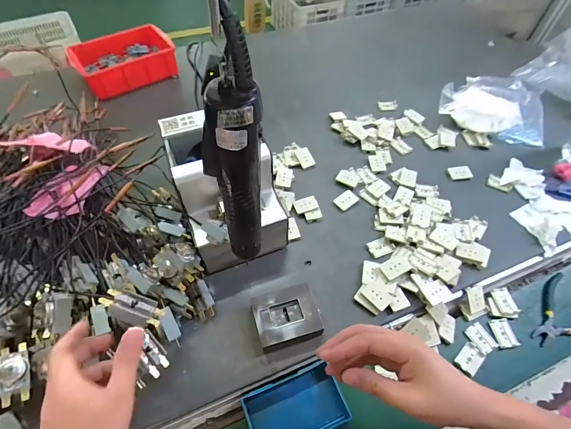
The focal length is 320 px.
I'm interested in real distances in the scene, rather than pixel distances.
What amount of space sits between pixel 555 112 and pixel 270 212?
1.996ft

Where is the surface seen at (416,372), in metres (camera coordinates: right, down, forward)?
(0.113, 0.136, 0.276)

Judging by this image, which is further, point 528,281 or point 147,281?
point 528,281

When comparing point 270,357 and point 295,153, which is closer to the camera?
point 270,357

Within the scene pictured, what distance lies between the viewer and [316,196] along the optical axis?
54.1cm

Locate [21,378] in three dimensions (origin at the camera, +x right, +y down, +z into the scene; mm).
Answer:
(-274, 170, 333)

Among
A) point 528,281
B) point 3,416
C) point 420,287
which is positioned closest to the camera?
point 3,416

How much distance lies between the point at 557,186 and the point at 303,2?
2159 mm

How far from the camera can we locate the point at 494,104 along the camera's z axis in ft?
1.992

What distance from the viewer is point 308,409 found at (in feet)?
1.274

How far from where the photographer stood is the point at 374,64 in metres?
0.755

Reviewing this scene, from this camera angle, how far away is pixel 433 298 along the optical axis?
433 mm

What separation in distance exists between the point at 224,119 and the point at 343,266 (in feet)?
1.035

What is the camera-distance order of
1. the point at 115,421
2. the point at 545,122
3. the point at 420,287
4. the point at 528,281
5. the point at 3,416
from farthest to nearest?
the point at 545,122 → the point at 528,281 → the point at 420,287 → the point at 3,416 → the point at 115,421

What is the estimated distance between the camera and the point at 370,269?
45.8cm

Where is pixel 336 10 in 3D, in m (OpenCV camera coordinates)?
(0.299, -1.181, 1.864)

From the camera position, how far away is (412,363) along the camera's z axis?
0.278 meters

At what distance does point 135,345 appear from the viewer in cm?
28.6

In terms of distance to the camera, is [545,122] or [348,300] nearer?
[348,300]

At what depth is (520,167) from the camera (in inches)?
22.17

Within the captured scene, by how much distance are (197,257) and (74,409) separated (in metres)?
0.186

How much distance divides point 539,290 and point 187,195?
1.764 ft

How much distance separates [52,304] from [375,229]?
1.390ft
